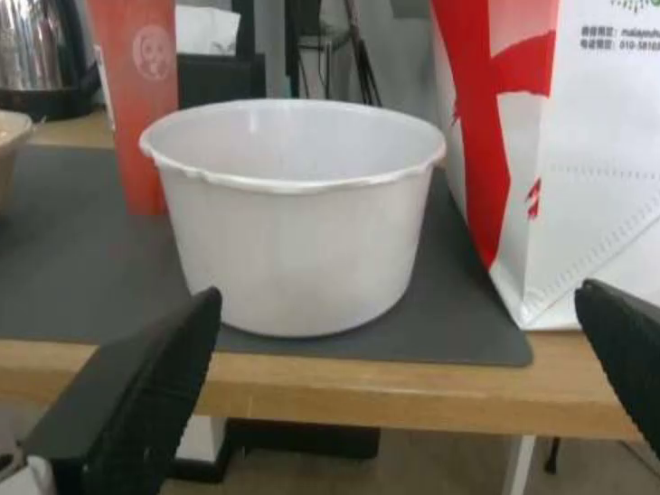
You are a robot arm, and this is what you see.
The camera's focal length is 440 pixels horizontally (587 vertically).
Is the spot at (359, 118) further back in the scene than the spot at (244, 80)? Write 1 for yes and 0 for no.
0
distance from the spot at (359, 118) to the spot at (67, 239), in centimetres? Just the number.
29.3
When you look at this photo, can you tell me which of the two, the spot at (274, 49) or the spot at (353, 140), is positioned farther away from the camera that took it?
spot at (274, 49)
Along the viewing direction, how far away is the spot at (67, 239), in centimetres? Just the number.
42.4
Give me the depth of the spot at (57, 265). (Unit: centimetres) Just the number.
38.4
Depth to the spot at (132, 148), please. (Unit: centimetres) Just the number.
45.1
